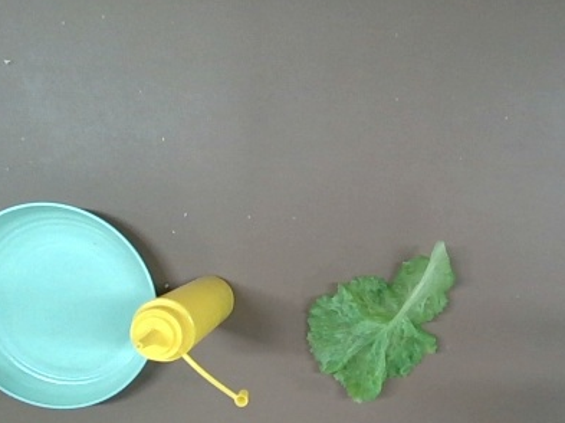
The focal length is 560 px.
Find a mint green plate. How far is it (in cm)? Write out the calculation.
Location: (46, 287)
Edges: (34, 403), (64, 206)
Apparent size = √((64 − 34)² + (403 − 206)²) = 199 px
True size ≈ 19.6 cm
Depth = focal length × true size ÷ apparent size = 560 × 19.6 ÷ 199 = 55.2 cm
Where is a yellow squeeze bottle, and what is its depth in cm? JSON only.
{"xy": [171, 323], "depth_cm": 39.5}
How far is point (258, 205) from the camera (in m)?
0.528
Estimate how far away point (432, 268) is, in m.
0.509
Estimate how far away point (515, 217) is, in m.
0.529
